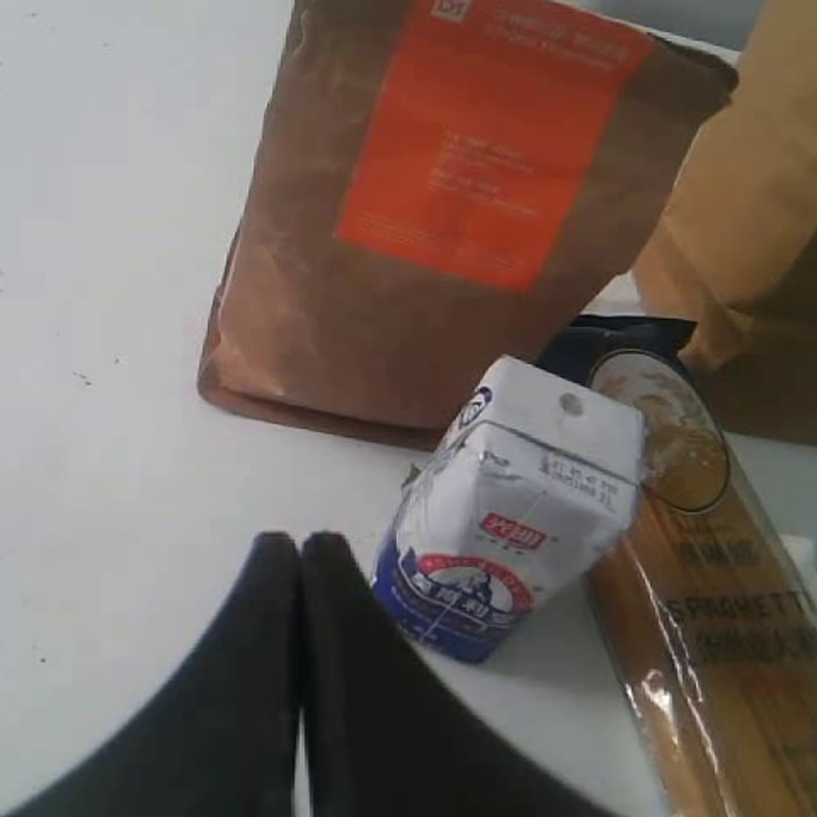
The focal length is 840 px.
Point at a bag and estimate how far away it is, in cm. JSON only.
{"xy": [470, 160], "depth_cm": 24.7}
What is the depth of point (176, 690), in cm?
7.8
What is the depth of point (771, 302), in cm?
35.3
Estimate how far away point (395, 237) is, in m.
0.260
